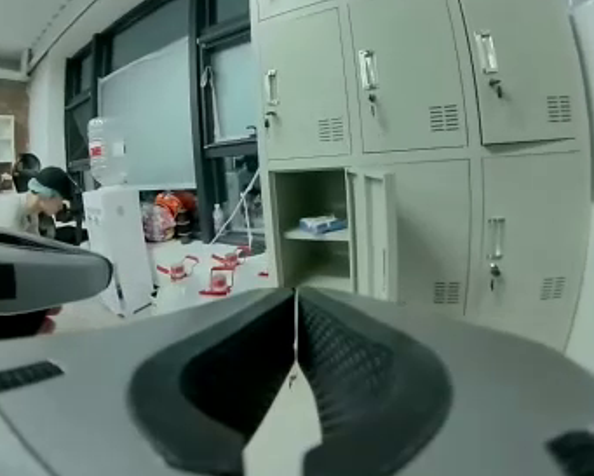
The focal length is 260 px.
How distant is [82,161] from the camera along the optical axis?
266.9cm

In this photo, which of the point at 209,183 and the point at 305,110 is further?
the point at 209,183

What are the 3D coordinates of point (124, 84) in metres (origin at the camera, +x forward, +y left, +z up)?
(2.036, 1.779, 1.432)

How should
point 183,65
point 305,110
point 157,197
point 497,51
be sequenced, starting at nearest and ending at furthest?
1. point 497,51
2. point 305,110
3. point 183,65
4. point 157,197

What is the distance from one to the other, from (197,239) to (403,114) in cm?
179.4

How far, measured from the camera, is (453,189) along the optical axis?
0.578 meters

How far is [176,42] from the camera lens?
5.365ft

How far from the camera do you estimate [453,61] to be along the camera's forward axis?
1.549ft

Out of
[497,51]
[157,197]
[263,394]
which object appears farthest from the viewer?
[157,197]

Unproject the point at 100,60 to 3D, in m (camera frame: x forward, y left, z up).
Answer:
(2.112, 2.335, 1.880)

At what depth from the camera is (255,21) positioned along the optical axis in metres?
0.625

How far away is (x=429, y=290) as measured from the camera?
683 mm

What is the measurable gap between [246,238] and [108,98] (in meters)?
2.251

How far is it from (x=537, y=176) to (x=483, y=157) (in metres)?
0.145

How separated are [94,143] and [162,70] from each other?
3.056 feet

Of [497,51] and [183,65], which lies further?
[183,65]

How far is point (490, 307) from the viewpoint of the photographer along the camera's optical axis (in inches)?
24.81

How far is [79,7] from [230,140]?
2.431 metres

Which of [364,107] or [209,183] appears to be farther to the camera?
[209,183]

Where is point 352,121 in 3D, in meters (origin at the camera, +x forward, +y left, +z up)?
(0.621, -0.148, 0.295)

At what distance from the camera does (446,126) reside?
21.05 inches

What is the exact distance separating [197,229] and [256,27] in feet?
5.357

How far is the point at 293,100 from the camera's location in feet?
2.181
